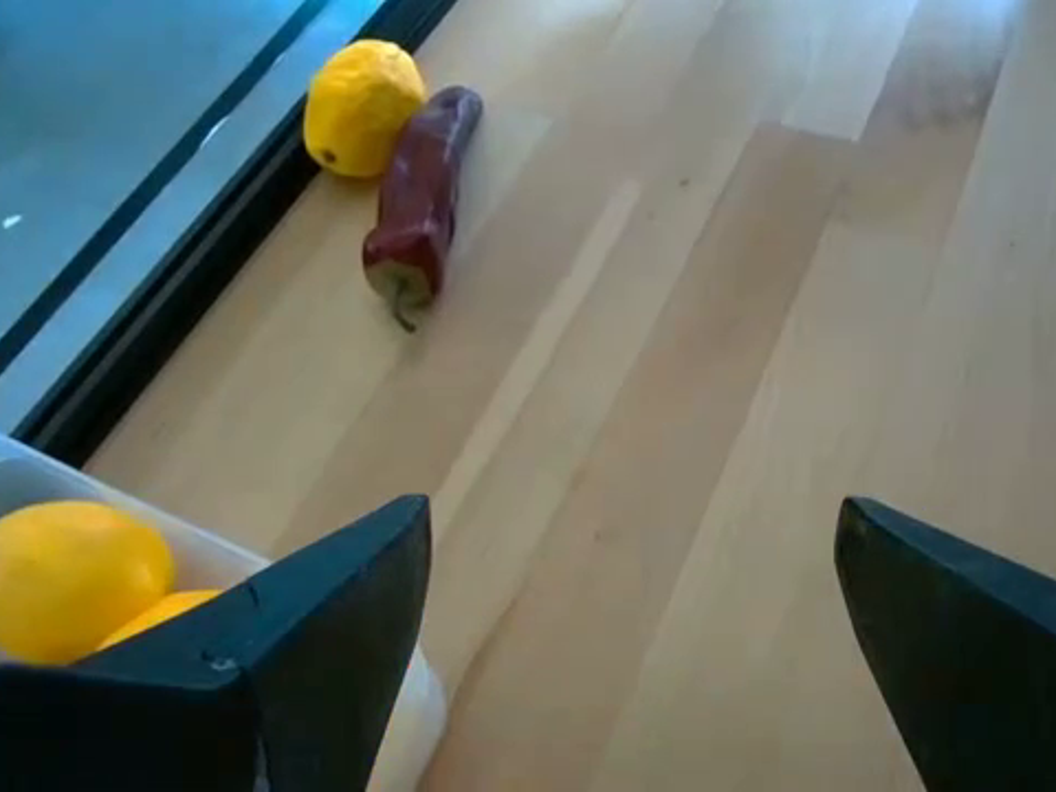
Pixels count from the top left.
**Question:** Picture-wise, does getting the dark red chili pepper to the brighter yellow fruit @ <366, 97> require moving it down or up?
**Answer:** up

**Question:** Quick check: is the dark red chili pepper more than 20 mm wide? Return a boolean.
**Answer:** True

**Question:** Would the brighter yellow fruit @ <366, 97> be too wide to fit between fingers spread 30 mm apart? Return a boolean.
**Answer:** True

